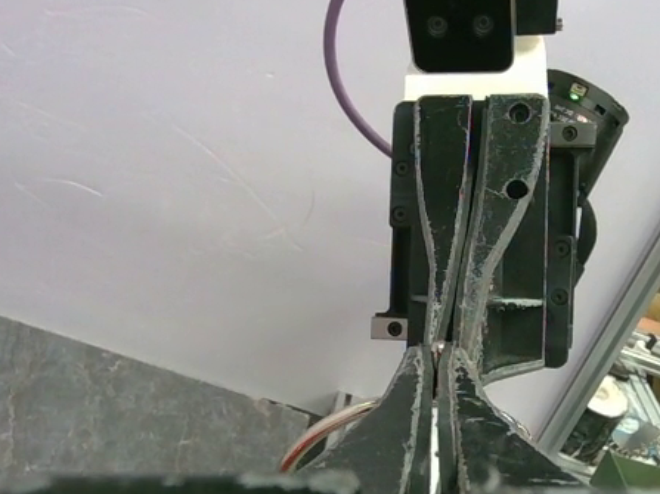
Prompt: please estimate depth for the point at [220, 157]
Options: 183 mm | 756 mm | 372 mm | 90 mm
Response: 756 mm

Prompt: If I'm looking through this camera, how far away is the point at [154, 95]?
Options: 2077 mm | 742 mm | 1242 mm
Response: 742 mm

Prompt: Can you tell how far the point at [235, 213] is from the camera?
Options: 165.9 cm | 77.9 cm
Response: 77.9 cm

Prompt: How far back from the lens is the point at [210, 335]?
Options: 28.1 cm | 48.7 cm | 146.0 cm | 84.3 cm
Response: 84.3 cm

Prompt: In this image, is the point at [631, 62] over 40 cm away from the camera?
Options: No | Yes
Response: Yes

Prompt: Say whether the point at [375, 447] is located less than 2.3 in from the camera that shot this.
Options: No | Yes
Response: No

